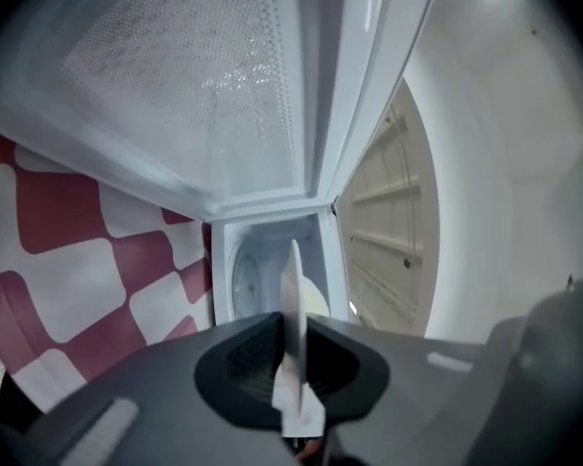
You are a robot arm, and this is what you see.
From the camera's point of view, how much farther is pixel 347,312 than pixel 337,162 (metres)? 0.090
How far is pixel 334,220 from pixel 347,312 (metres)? 0.162
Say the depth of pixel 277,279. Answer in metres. 0.520
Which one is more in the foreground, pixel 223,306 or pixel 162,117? pixel 162,117
